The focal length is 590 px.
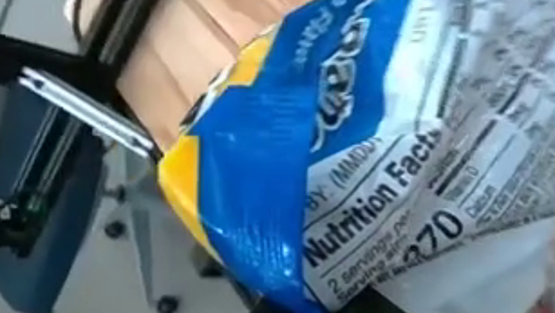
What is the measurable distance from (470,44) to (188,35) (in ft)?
1.758

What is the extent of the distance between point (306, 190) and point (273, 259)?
11mm

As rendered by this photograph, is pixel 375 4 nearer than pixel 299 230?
No

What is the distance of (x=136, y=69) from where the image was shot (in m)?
0.666

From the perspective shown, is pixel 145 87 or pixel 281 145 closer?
pixel 281 145

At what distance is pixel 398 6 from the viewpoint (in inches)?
4.04

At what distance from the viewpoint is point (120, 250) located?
2.047m

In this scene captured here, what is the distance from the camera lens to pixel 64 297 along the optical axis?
225.6 centimetres

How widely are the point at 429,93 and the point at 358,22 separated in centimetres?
1.8

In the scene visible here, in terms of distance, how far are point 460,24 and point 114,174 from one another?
1818mm

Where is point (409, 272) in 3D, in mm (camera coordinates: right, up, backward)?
(23, -20, -101)

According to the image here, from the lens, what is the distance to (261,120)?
3.62 inches

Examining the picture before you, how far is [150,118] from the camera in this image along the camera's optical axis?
63.8 cm

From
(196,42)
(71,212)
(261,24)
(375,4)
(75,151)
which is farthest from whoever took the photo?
(71,212)

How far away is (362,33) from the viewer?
101 millimetres

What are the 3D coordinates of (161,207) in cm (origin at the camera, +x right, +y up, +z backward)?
(-35.8, -15.7, -180.5)

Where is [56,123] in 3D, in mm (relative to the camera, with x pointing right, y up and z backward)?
(-278, 41, -738)

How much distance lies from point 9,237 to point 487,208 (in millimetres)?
744

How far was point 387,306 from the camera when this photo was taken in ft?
0.273

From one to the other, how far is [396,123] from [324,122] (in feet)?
0.037

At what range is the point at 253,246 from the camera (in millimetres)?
86

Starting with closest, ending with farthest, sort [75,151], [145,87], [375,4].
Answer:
1. [375,4]
2. [145,87]
3. [75,151]

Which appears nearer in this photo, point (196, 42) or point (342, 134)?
point (342, 134)
